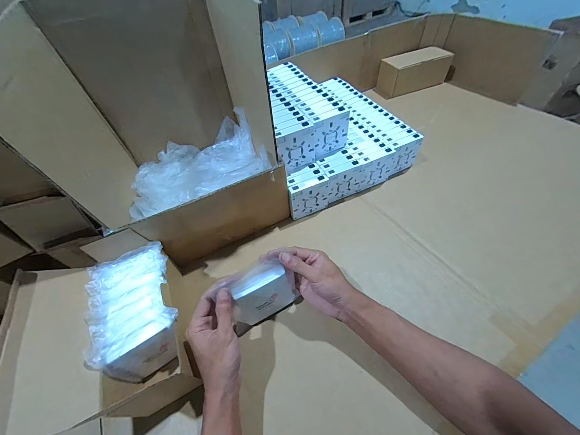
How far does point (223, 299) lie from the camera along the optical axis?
328 mm

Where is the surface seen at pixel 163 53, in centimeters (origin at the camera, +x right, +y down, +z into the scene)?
(-25.2, -32.8, 48.6)

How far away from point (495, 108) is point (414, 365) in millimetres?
815

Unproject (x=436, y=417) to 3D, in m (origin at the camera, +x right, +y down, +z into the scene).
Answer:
(0.189, 0.260, 0.316)

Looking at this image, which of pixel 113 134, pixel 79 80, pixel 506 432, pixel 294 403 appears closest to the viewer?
pixel 506 432

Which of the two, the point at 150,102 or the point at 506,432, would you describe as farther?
the point at 150,102

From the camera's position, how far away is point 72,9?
0.39 m

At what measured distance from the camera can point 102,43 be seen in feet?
1.43

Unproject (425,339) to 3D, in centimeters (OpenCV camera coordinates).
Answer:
(18.0, 16.2, 32.5)

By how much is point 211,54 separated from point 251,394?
63.9cm

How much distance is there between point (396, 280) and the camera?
1.463 ft

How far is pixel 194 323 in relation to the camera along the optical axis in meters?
0.32

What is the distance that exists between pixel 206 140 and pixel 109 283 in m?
0.41

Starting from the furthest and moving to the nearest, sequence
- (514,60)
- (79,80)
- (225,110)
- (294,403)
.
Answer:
(514,60) > (225,110) > (79,80) > (294,403)

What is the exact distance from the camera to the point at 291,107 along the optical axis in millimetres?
509

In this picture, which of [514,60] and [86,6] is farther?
[514,60]

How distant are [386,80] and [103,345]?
965mm

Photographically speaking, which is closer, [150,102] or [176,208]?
[176,208]

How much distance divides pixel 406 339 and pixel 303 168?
1.174 ft

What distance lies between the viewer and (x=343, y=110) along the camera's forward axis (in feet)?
1.60

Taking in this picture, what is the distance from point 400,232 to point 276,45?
264.1cm

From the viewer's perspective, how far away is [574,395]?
0.88 metres

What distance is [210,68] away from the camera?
0.54 metres
